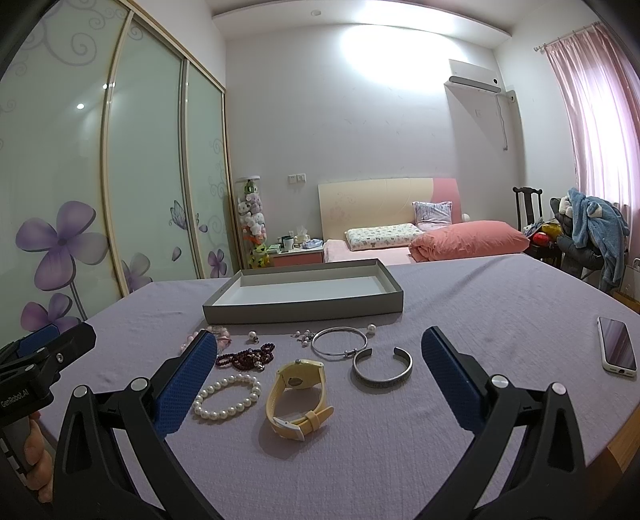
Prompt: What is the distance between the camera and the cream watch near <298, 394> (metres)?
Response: The cream watch near <298, 394> sits about 0.219 metres away.

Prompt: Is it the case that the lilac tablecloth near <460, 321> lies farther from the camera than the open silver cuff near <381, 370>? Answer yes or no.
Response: Yes.

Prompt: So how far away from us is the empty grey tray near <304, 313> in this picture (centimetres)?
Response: Its depth is about 36.0 centimetres.

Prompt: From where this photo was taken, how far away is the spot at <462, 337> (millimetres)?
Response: Depth: 265 millimetres.

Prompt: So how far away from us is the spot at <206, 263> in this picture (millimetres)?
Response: Looks like 1718 millimetres.

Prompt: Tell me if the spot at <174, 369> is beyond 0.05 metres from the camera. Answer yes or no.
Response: Yes.

